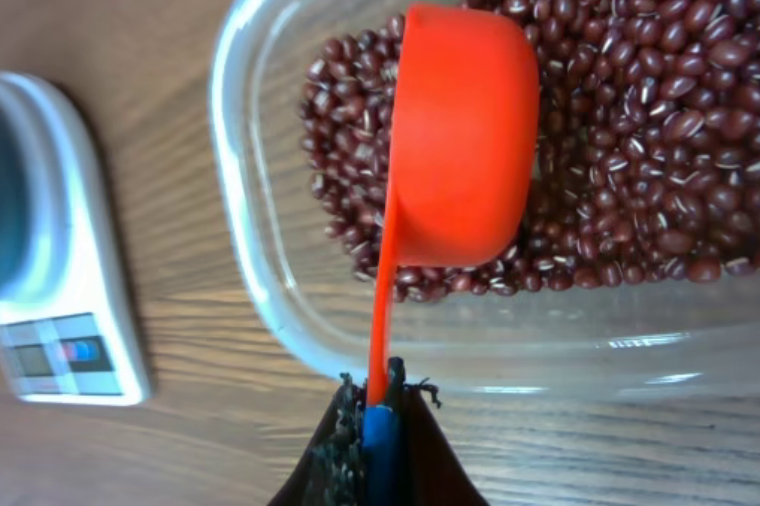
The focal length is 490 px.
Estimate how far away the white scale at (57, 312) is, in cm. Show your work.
Real span ≈ 21.7 cm
Edge pixels: (4, 73), (79, 404)
Span in pixels = √((79 − 4)² + (404 − 73)²) = 339 px
Distance = focal length × real span ÷ span in pixels = 490 × 21.7 ÷ 339 = 31.4 cm
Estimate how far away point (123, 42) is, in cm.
27.9
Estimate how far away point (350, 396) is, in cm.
8.1
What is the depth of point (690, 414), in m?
0.15
